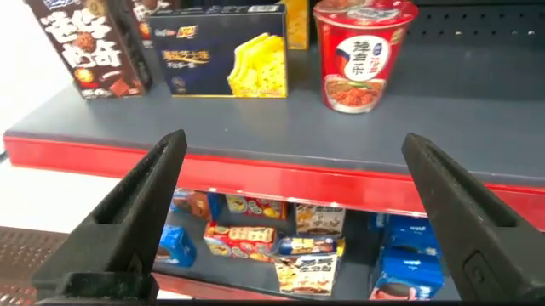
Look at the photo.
How far is point (x=482, y=272) from me, looking through this camera?
[A] 49 millimeters
[B] 76 millimeters
Answer: B
How far is point (x=106, y=84) from me, looking through this camera?
[A] 44 millimeters
[B] 177 millimeters
[C] 88 millimeters
[D] 355 millimeters
Answer: D
How far is point (x=81, y=167) from me, looking through this camera?
[A] 154 millimeters
[B] 334 millimeters
Answer: B
How far is point (x=507, y=289) from me, looking through this camera?
[A] 67 millimeters
[B] 106 millimeters
Answer: A
How far is point (x=275, y=167) from me, looking through this camera?
[A] 505 millimeters
[B] 267 millimeters
Answer: B
